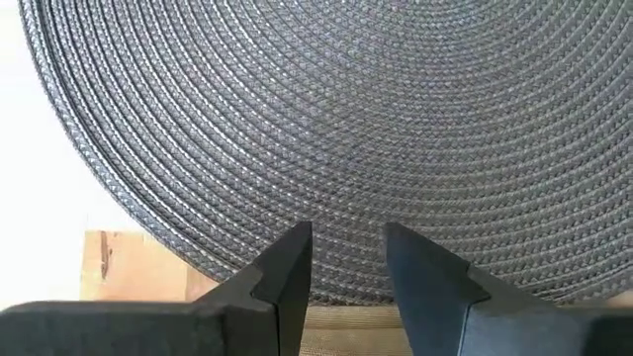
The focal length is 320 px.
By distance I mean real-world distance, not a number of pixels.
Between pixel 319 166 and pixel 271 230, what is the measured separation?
0.111 feet

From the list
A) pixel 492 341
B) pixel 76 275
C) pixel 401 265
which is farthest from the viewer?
pixel 76 275

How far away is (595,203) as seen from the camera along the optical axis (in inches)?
5.35

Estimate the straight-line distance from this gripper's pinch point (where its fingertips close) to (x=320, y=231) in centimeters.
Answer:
2.6

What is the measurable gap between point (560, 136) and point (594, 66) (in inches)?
1.47

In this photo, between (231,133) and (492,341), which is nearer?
(492,341)

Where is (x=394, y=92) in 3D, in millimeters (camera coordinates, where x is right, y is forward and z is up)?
(33, 140, 39)

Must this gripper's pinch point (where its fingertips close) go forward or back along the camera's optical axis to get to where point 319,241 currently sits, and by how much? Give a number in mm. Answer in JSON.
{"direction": "forward", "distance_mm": 24}

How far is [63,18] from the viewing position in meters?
0.142

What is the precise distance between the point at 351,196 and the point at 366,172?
0.012 m

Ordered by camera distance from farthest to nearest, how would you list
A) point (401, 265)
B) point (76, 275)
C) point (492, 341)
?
point (76, 275)
point (401, 265)
point (492, 341)

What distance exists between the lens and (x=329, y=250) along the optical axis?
13.3 cm

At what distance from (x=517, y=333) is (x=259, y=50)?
136 millimetres

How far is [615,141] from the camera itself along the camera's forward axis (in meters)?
0.140

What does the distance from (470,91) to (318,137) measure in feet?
0.231

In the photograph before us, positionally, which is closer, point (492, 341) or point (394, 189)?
point (492, 341)

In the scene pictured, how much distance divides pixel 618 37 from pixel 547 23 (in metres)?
0.032

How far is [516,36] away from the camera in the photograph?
0.472 feet

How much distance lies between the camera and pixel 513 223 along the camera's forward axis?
13.5 centimetres

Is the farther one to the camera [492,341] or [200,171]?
[200,171]

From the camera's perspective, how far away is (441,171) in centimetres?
13.7

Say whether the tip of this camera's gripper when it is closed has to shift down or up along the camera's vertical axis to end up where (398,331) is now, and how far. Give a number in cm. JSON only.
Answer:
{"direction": "down", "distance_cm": 4.0}

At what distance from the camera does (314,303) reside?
130mm

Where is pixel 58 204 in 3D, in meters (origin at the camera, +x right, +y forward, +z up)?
(-0.111, 0.135, -0.010)

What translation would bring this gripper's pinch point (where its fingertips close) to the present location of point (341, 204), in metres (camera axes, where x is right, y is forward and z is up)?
(-0.001, 0.026, 0.009)

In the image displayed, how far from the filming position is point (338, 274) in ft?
0.435

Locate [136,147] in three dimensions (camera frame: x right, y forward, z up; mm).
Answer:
(-79, 137, 14)
